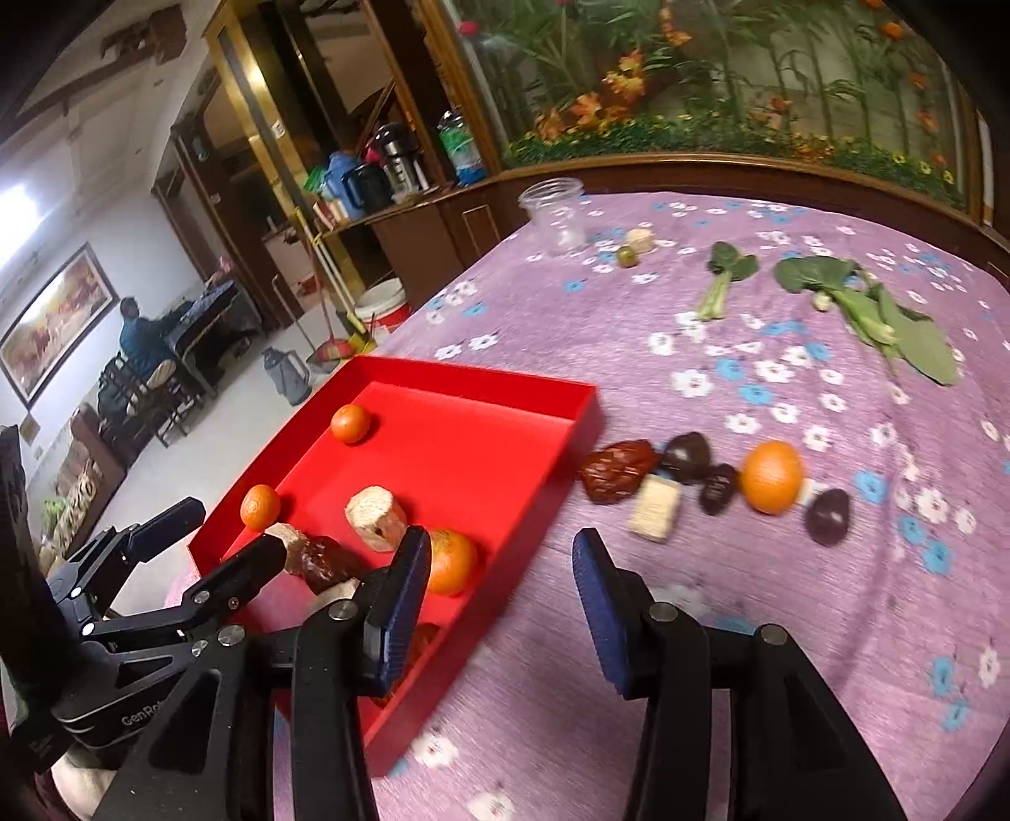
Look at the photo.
Numbering the items starting from the image's right edge, which gets number 1, the orange at <773, 468> or the wrinkled dark-brown oval date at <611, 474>?
the orange
Turned a quarter turn clockwise, would the orange at <773, 468> sit above the wrinkled dark-brown oval date in the picture?
no
